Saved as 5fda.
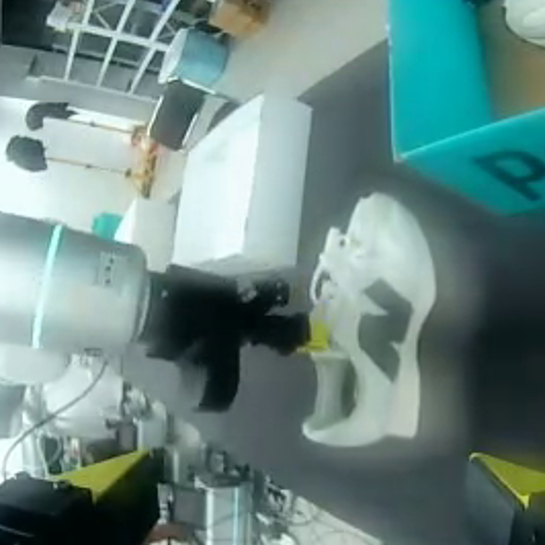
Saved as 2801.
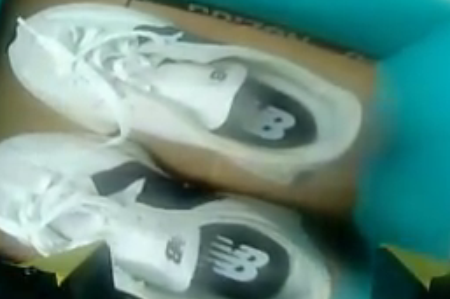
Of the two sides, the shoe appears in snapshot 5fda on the right.
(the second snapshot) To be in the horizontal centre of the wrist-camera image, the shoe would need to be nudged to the right.
